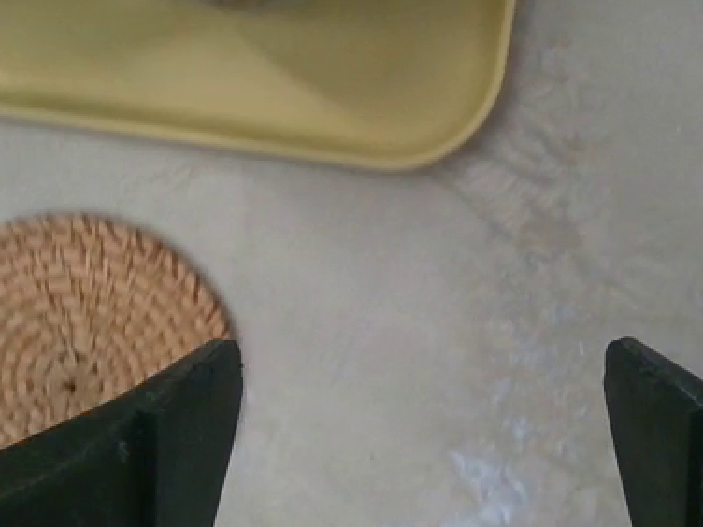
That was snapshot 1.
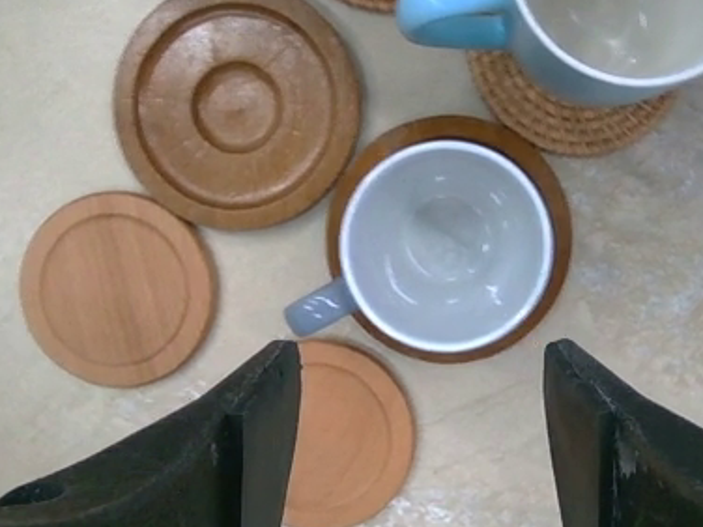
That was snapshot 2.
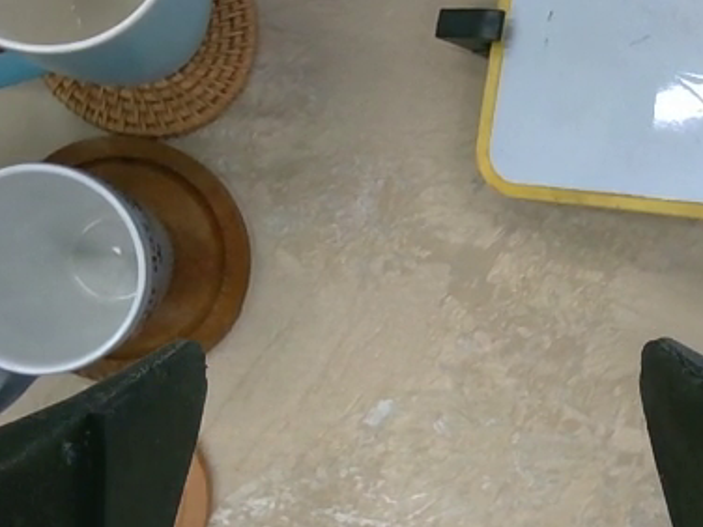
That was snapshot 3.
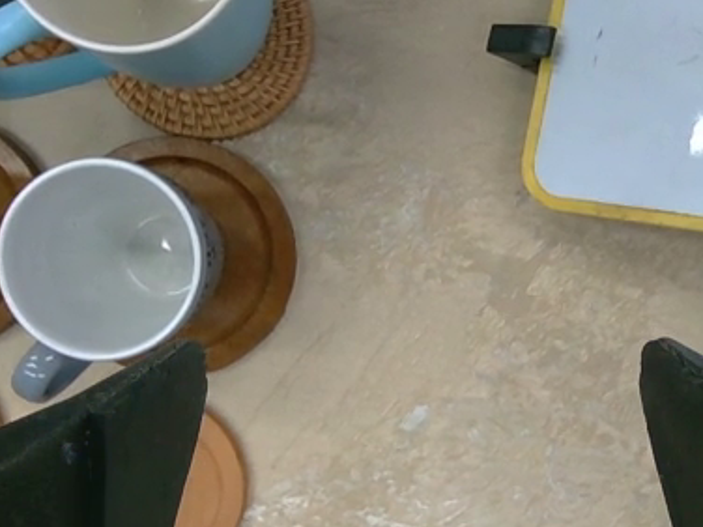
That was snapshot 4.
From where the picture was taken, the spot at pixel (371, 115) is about 35.0 cm away.
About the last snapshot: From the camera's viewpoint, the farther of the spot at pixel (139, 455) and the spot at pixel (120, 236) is the spot at pixel (120, 236).
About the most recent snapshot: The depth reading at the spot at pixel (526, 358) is 34.8 cm.
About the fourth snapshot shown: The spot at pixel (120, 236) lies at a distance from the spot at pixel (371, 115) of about 12.5 cm.
